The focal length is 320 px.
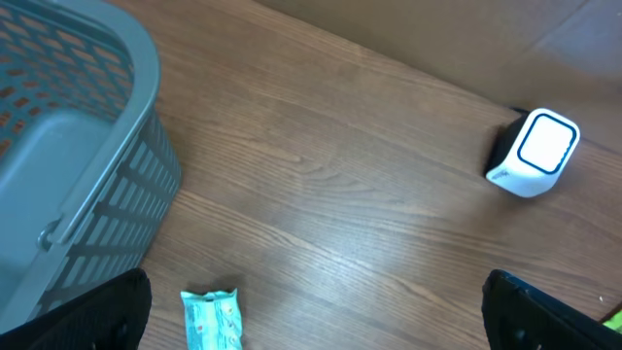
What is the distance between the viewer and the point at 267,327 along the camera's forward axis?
1.457ft

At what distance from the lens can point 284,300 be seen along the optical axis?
0.46 metres

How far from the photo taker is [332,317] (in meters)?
0.46

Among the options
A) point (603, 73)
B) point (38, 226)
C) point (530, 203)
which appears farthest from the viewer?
point (530, 203)

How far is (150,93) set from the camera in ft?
0.75

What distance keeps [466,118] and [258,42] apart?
1.339ft

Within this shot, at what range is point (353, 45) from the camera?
1.957 ft

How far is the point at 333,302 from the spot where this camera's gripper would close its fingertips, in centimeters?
40.1

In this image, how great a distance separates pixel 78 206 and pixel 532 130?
0.59 m

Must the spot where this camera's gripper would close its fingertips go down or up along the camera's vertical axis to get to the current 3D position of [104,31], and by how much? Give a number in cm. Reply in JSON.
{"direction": "up", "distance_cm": 15.0}

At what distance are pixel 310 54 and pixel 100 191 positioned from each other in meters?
0.45

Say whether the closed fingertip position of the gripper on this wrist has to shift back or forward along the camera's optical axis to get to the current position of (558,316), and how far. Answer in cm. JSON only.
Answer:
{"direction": "back", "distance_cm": 3.2}

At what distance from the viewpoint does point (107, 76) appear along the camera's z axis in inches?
13.30

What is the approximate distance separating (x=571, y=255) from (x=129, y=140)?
2.216ft

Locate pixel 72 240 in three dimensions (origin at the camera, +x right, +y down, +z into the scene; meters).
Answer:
(-0.162, 0.043, 0.210)

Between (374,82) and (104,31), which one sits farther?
(374,82)

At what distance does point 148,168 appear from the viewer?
315mm

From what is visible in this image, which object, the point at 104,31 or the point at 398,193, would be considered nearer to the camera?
the point at 104,31

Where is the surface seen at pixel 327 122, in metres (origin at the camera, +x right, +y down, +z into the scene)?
(0.024, -0.092, 0.545)

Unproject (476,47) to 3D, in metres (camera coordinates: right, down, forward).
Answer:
(0.271, -0.215, 0.520)

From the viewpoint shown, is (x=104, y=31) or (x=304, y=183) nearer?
(x=104, y=31)

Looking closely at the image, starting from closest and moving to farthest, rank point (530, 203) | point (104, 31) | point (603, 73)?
point (104, 31) → point (603, 73) → point (530, 203)

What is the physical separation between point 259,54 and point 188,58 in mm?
124

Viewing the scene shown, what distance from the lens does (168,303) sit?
1.432 feet

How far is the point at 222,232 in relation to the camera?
18.55 inches

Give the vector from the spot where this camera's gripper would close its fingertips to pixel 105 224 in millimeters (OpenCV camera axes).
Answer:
(-180, 8, 177)

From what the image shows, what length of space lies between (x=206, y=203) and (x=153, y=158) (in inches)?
6.82
